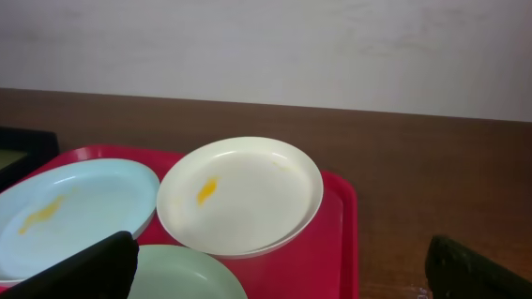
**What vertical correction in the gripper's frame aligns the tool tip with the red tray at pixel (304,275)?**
down: 16.2 centimetres

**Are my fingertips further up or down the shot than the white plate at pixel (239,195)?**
down

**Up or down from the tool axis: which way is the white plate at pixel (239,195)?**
down

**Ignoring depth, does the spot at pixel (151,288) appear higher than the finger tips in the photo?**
no

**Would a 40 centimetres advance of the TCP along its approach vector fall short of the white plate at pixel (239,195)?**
no

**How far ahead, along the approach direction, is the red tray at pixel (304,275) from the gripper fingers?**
13.1 centimetres

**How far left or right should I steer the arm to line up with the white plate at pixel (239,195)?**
left: 5.0 centimetres

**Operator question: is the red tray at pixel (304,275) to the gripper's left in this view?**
no

